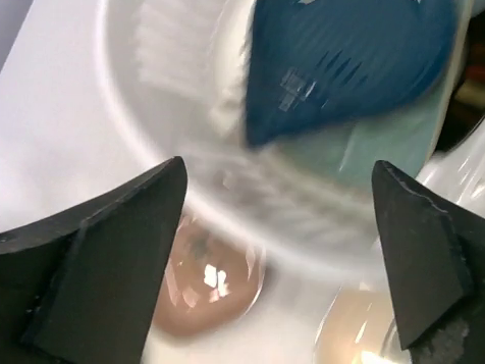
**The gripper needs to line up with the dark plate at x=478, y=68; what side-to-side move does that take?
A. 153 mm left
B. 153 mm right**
B

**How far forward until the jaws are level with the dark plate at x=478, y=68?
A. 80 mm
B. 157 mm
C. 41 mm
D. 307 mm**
B

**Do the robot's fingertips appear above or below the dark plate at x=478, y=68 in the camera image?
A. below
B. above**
A

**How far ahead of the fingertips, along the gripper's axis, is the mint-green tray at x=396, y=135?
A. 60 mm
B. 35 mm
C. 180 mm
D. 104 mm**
D

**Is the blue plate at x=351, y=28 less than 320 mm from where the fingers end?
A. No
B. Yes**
B

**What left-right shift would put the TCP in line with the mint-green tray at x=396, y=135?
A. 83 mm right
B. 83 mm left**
A

